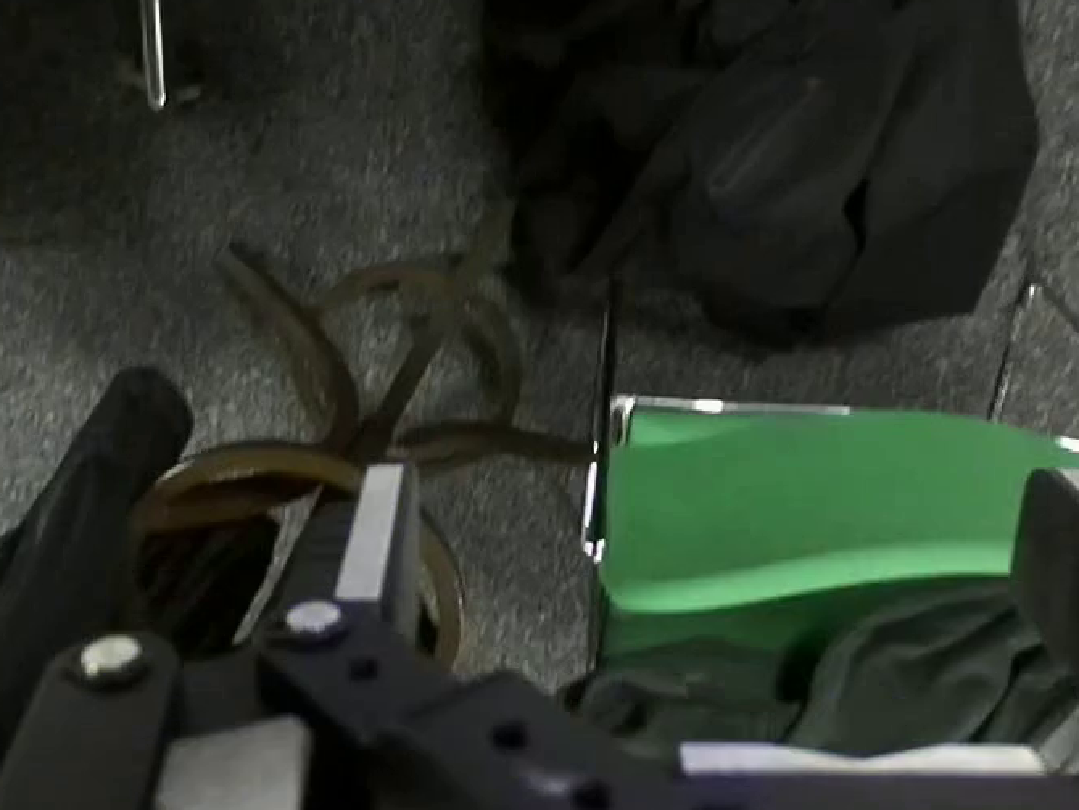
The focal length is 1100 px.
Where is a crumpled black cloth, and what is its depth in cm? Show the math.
Pixel: (777, 102)
Edge pixels: (502, 149), (1020, 36)
Apparent size = sqrt((1020 - 502)**2 + (149 - 36)**2) = 530 px
True size ~ 53.7 cm
Depth = focal length * true size / apparent size = 1100 * 53.7 / 530 = 111.5 cm
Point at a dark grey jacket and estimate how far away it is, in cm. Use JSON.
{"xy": [921, 659], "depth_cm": 100.4}
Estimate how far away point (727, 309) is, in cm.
126.3
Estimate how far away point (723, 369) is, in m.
1.34
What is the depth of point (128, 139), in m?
1.31
